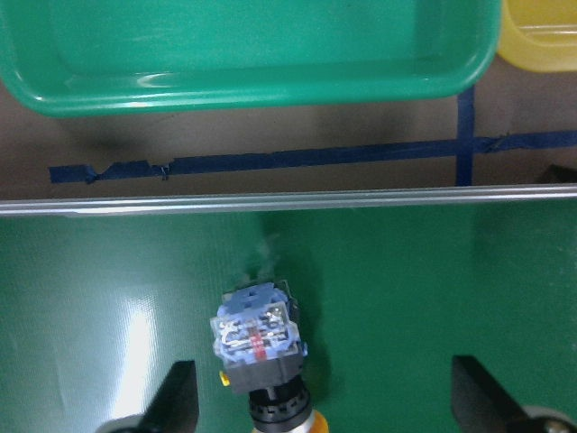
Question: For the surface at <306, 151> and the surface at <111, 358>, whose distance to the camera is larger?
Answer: The surface at <306, 151>

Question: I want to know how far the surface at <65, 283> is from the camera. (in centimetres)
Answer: 19.9 cm

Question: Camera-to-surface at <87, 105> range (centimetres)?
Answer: 21.3 cm

